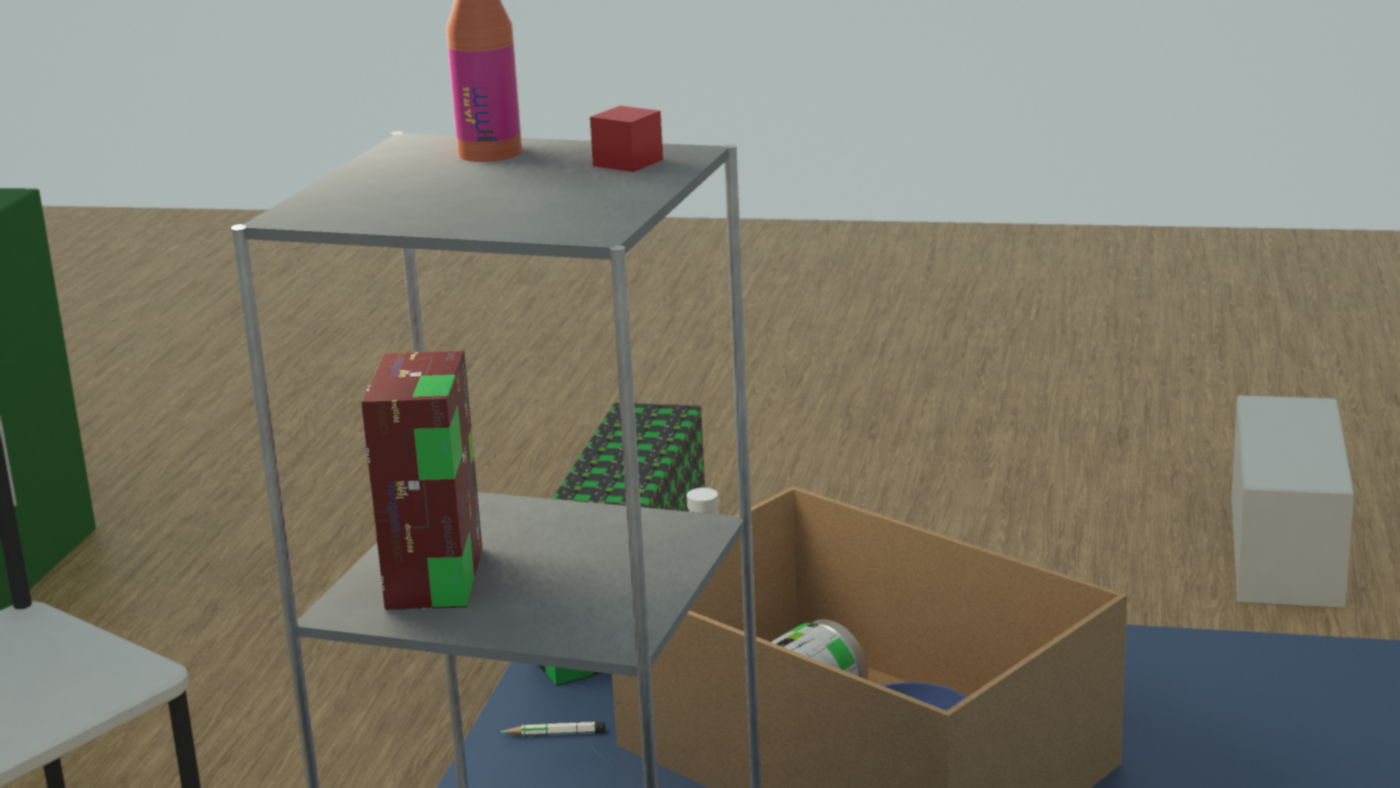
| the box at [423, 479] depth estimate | 1.50 m |
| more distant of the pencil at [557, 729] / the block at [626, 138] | the pencil |
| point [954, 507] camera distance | 4.55 m |
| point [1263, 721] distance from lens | 1.94 m |
